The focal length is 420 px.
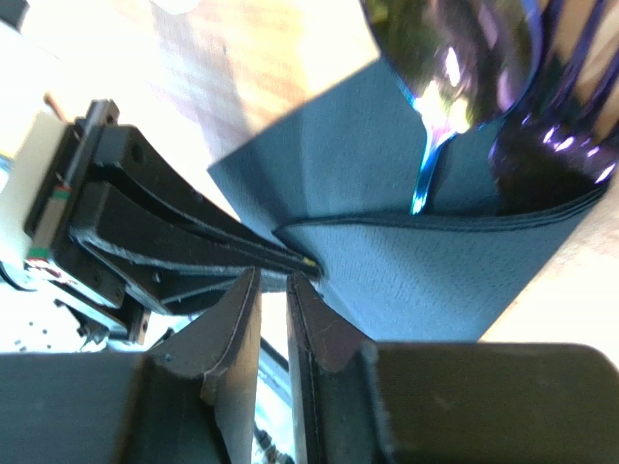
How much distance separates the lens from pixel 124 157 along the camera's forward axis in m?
0.15

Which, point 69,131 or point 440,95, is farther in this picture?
point 69,131

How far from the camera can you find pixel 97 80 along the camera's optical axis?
0.30 metres

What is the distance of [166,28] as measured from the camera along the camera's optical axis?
0.609ft

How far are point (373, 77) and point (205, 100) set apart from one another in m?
0.11

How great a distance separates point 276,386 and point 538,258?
0.44 metres

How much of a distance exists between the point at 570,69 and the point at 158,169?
140 mm

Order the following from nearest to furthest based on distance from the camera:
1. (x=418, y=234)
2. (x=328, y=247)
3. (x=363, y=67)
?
(x=363, y=67)
(x=418, y=234)
(x=328, y=247)

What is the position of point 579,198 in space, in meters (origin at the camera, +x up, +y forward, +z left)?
(0.008, 0.101, -0.062)

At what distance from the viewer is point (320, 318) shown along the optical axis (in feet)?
0.32

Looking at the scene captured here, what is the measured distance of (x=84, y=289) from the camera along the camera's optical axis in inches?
6.14

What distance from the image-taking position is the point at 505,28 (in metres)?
0.09

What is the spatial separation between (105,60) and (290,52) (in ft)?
0.62

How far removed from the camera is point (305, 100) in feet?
0.49

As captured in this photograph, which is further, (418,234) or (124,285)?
(124,285)

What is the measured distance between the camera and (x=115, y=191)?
0.15 metres

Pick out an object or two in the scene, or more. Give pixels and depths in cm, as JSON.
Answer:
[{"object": "shiny purple-blue spoon", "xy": [458, 48], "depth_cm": 9.4}]

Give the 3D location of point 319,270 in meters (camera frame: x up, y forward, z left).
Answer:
(-0.020, 0.219, -0.005)
